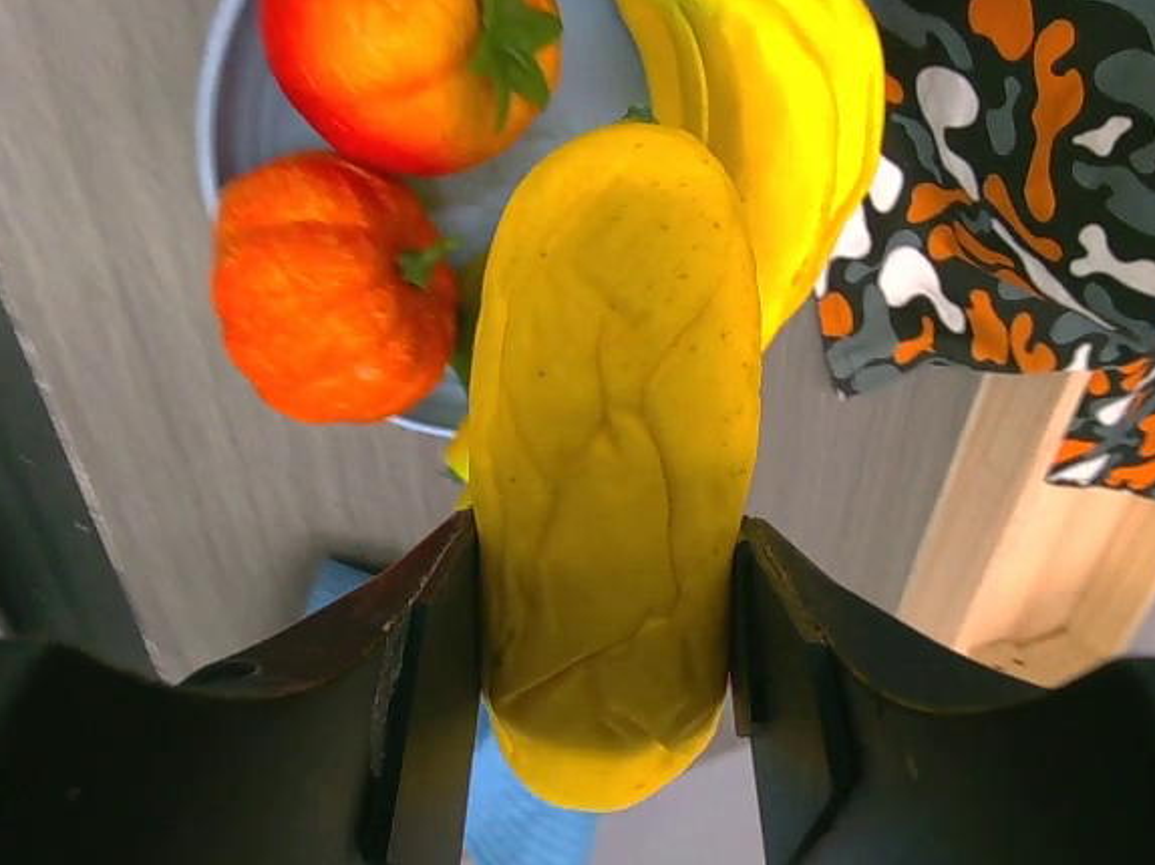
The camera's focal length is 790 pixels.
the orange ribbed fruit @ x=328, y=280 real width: 7 centimetres.
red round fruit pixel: x=397, y=51
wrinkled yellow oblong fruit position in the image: x=610, y=411
